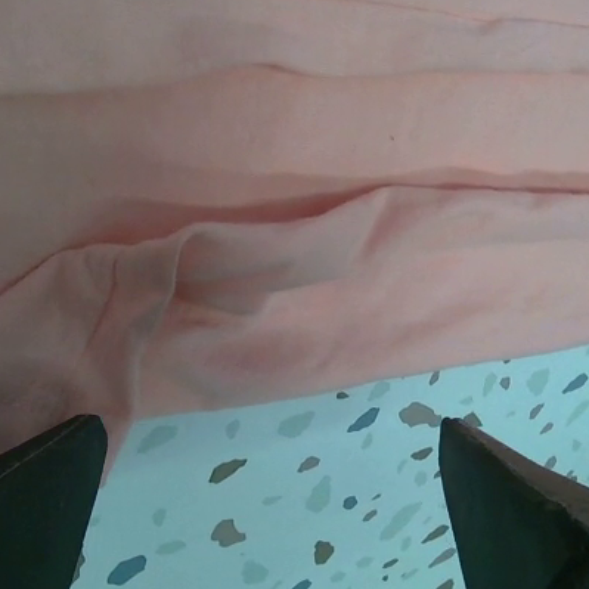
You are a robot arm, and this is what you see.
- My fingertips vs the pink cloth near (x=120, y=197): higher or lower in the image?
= lower
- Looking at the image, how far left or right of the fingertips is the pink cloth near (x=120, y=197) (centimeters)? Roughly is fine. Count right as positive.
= -4
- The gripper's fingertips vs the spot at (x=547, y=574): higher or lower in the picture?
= higher
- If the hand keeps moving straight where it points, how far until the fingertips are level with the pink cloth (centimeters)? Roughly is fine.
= 4
